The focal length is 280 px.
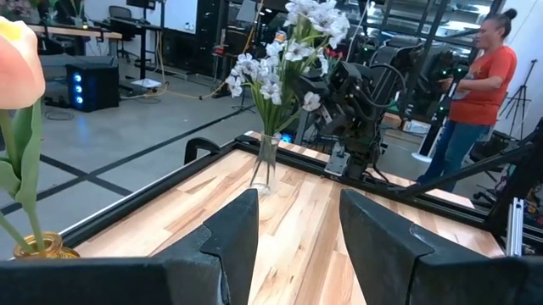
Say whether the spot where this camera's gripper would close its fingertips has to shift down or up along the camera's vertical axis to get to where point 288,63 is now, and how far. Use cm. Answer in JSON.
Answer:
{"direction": "up", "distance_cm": 18.9}

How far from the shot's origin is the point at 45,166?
2.059 meters

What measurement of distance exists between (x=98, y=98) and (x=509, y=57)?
13.282 ft

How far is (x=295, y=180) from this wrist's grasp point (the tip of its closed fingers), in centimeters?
63.3

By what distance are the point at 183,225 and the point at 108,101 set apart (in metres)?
3.531

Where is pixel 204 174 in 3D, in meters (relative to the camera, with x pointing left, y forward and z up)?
(0.170, 0.675, -0.049)

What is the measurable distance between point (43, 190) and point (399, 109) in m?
2.595

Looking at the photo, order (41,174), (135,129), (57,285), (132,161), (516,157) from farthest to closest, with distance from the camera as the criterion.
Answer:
(135,129), (132,161), (41,174), (516,157), (57,285)

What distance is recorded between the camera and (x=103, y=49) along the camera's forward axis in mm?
3604

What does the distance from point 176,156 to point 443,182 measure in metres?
2.343

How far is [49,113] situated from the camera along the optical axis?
295.2 cm

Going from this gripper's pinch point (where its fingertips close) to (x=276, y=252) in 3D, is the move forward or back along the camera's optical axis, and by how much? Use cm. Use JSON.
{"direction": "forward", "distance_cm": 37.0}

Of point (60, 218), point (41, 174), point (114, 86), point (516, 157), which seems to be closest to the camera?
point (516, 157)

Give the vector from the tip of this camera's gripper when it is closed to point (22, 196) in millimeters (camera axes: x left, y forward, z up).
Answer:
(181, 75, -9)

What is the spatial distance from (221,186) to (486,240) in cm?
64.7

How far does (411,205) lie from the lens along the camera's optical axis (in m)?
0.737

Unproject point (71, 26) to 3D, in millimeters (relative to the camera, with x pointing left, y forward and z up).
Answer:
(2252, 3021, 1432)

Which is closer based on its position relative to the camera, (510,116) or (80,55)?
(80,55)

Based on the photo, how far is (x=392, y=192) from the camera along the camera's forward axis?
75.0 centimetres

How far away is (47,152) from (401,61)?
2693 millimetres

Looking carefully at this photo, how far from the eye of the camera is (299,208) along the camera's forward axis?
62.1 centimetres

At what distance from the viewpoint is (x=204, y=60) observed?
517.9 centimetres

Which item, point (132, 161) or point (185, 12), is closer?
point (132, 161)

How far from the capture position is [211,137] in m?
3.191

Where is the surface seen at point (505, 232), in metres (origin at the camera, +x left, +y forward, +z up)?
(-0.563, 0.662, -0.189)

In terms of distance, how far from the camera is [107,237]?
1.428ft

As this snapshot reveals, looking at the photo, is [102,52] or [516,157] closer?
[516,157]
